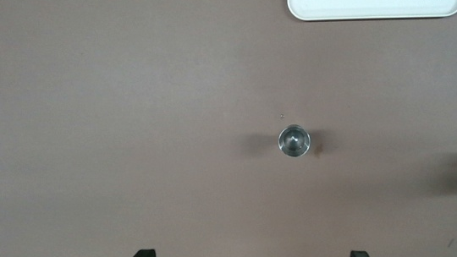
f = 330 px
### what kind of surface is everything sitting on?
a plain, flat brownish surface

### For a two-finger grasp, how wide is the jigger at 293,140? (in cm) A rough figure will do.
6 cm

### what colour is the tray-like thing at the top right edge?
it's white.

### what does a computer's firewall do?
blocks unwanted network traffic

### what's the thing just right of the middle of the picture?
it looks like a small, round, shiny metal cup.

### Estimate depth: the jigger at 293,140. (in cm) A rough figure will do.
57 cm

